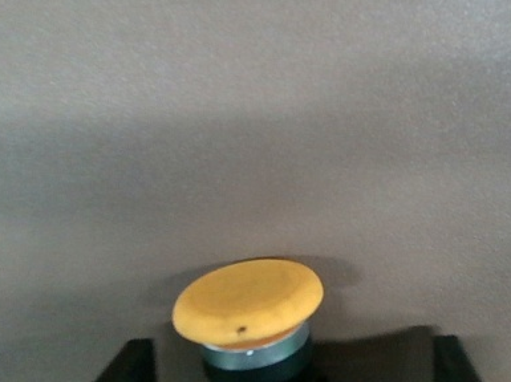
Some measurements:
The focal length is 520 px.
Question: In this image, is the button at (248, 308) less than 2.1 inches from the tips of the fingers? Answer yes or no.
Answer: yes

